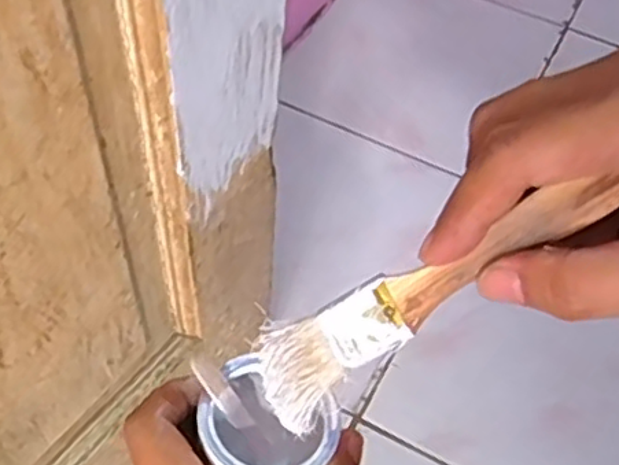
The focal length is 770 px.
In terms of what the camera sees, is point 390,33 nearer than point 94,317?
No

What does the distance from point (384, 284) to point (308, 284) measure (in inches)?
19.24

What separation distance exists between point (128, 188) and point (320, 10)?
0.66 meters

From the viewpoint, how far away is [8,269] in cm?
31.9

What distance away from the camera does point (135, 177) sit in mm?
370

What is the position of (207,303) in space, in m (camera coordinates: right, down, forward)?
(-0.067, 0.047, 0.505)

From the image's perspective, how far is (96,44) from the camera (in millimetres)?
298

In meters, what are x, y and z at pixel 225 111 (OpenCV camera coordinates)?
(-0.042, -0.061, 0.386)

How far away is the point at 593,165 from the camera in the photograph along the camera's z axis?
0.731ft

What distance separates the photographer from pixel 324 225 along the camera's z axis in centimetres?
77.7

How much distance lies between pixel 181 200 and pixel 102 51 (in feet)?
0.37

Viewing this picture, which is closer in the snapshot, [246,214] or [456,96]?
[246,214]

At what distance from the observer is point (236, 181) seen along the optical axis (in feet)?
1.44

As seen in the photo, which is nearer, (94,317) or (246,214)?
(94,317)

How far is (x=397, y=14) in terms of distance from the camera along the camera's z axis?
1.01 meters

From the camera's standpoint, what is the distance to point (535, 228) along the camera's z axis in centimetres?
25.1

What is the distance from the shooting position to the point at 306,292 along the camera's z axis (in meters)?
0.75

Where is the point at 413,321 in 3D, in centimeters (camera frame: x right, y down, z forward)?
(3.5, 3.0, 26.1)

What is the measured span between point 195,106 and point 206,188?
0.07 meters

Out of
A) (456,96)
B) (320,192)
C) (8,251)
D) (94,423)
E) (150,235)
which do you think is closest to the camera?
(8,251)

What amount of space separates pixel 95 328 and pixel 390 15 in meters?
0.72

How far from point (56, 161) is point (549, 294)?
0.20 metres

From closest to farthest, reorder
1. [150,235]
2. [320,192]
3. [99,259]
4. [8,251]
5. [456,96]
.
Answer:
[8,251], [99,259], [150,235], [320,192], [456,96]
